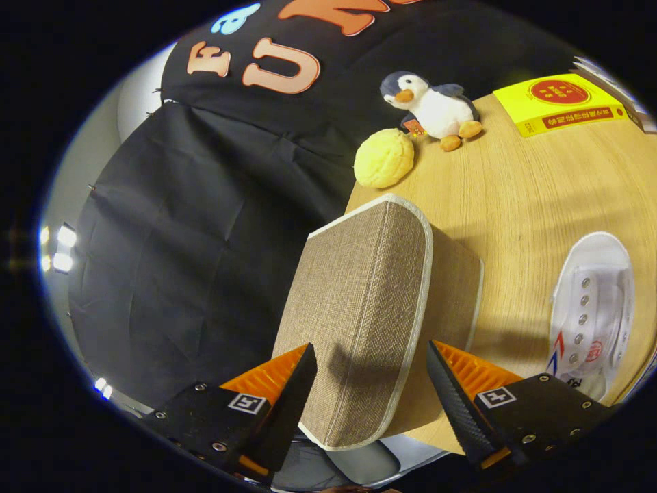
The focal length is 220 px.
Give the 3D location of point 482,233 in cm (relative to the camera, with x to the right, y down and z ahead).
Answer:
(21.3, -2.4, 26.2)

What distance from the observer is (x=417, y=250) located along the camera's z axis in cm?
16.4

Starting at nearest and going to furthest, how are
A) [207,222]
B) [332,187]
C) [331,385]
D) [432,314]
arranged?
[331,385]
[432,314]
[207,222]
[332,187]

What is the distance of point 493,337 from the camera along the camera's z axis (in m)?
0.186

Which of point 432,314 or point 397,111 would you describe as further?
point 397,111

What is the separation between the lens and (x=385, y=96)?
345 millimetres

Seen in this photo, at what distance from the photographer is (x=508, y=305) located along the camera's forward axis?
0.613 ft

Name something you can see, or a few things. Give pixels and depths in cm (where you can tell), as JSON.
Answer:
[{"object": "plush penguin", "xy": [435, 108], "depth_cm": 32.0}, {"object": "wooden table", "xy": [524, 198], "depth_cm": 21.1}, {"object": "yellow bun-shaped toy", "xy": [384, 159], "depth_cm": 44.2}, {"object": "beige fabric storage box", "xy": [367, 322], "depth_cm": 13.9}, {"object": "yellow book", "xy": [562, 103]}]

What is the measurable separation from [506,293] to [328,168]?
937 millimetres

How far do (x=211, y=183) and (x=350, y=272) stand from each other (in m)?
0.931

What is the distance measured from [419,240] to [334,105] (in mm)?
781

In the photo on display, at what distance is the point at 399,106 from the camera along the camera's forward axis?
14.07 inches

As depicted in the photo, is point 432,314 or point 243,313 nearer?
point 432,314

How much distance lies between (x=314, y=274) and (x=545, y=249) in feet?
0.899

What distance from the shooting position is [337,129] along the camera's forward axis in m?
0.821

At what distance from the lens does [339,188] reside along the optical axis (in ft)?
3.327

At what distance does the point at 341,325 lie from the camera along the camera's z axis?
158mm

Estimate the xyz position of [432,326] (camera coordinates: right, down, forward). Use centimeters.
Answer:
(8.6, 7.8, 16.4)
